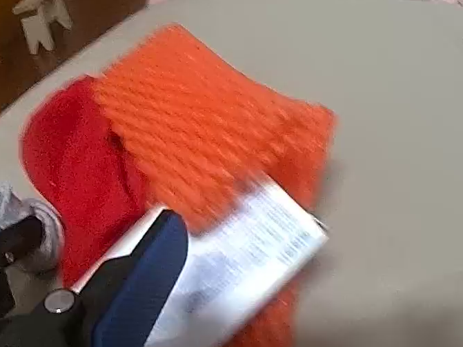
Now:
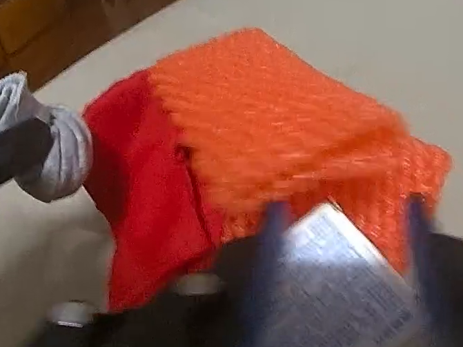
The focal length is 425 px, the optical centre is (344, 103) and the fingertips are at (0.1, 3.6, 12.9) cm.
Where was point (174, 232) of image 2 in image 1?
[105, 207]
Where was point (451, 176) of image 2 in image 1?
[338, 131]
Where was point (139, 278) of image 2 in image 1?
[75, 245]
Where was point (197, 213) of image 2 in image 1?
[124, 187]
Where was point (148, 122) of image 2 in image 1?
[83, 123]
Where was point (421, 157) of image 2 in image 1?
[313, 120]
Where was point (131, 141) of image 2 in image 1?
[68, 143]
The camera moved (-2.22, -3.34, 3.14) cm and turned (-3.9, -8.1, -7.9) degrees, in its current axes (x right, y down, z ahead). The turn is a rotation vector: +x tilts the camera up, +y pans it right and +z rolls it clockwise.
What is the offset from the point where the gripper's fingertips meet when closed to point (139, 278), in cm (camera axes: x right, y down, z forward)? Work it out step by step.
Match in image 1: (75, 245)
Lens distortion: significant, but it mostly cancels in the depth
With the camera's turn undone = (75, 245) rotated by (3.9, 8.1, 7.9) degrees = (143, 174)
Parallax in y = 174 - 278 = -104 px
Pixels from centre = 174 - 103 = 71 px
Depth = (focal length * move down - pixels from centre * move ahead) / parallax = (425 * (-3.34) - 71 * 3.14) / (-104) = (-1419.5 - 222.94) / (-104) = -1642.44 / (-104) = 15.8 cm
Right of the camera ≈ -9.0 cm
Down from the camera ≈ 7.6 cm
From the fingertips = (right, down, depth) - fingertips = (-9.0, 7.6, 15.8) - (0.1, 3.6, 12.9) = (-9.1, 4.0, 2.9) cm
Between the fingers? no
